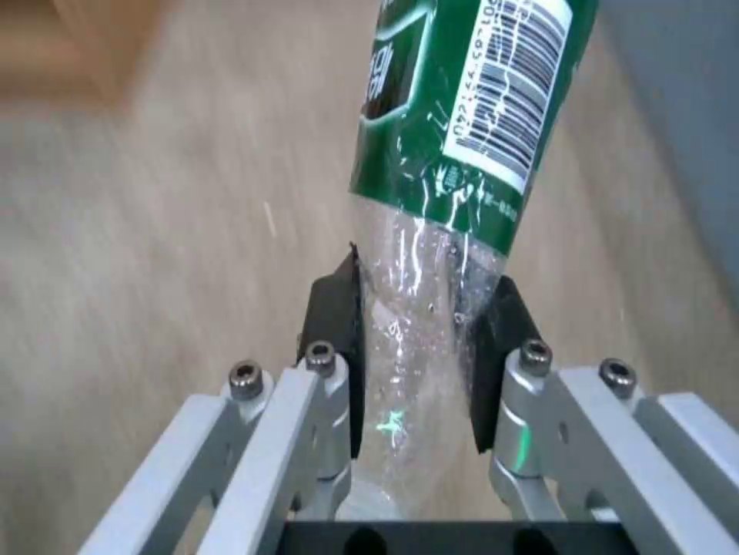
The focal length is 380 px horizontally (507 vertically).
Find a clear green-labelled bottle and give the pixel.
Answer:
(454, 146)

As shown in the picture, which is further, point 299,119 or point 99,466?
point 299,119

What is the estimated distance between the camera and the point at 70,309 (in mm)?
405

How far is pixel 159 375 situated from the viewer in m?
0.376

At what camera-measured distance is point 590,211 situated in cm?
47.7

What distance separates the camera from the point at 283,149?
512 mm

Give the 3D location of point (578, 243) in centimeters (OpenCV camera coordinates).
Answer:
(25.3, -3.3, 45.6)

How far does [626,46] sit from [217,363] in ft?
2.288

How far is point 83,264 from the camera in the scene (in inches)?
16.92

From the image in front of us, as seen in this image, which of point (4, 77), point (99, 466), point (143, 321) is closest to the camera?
point (99, 466)

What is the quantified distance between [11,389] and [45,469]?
3.19 inches

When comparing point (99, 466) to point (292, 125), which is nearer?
point (99, 466)

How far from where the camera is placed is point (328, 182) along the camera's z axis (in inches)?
19.23

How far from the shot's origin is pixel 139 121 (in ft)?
1.746

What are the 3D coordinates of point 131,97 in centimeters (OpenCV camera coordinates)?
(-35.5, -20.2, 55.2)

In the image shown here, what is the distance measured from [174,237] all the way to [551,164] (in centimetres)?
49.4

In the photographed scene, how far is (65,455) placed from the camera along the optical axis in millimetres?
343

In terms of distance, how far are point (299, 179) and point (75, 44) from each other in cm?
33.3
